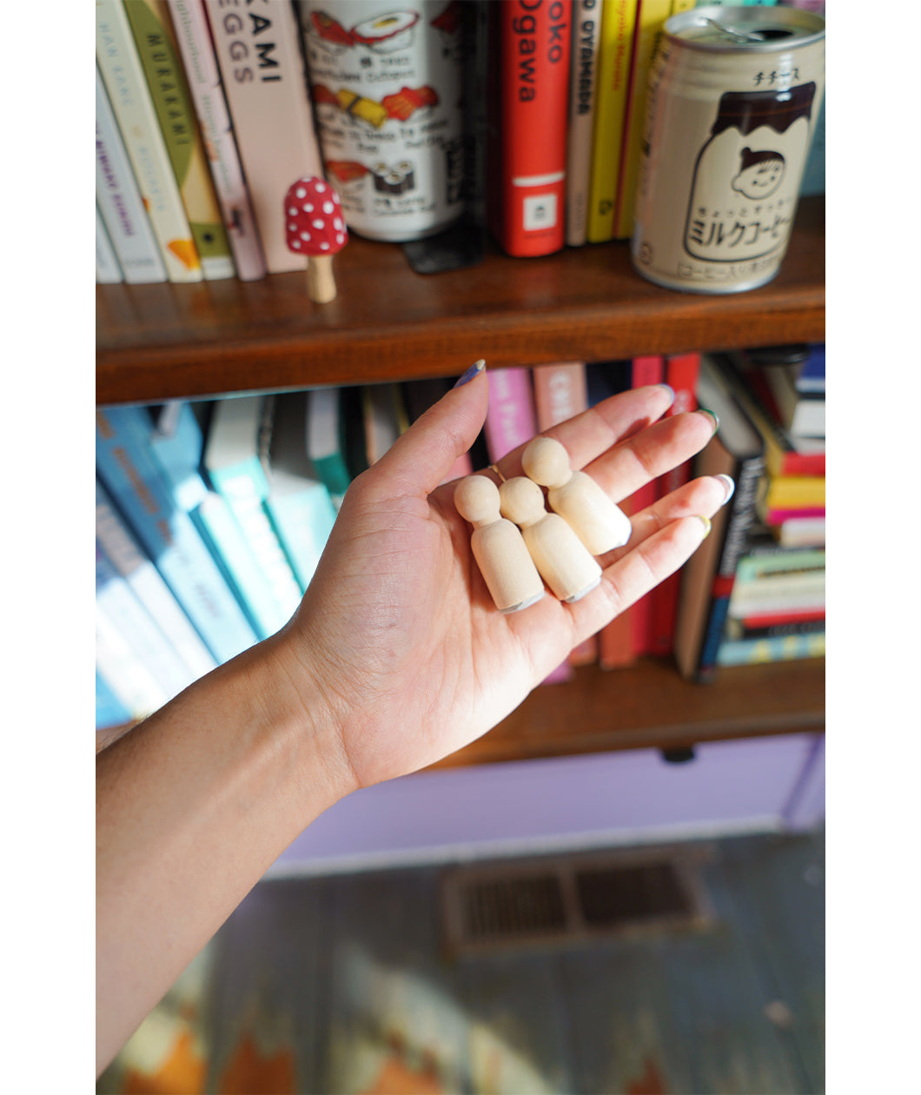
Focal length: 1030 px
Operator: I'd like to know the width of the red mushroom figurine seen at x=315, y=232. Give it in inches. Round it.
Robot: 1 inch.
Operator: What's the depth of the red book seen at x=669, y=483 in this frame?
[1] 21 inches
[2] 34 inches
[3] 8 inches
[4] 13 inches
Robot: 1
Operator: How big is the red mushroom figurine seen at x=315, y=232 along its longest side (inches)? Round it.
Robot: 2 inches.
Operator: Let me check the distance from the book seen at x=725, y=527 to the white book seen at x=122, y=199.
[1] 13 inches
[2] 42 inches
[3] 7 inches
[4] 23 inches
Robot: 1
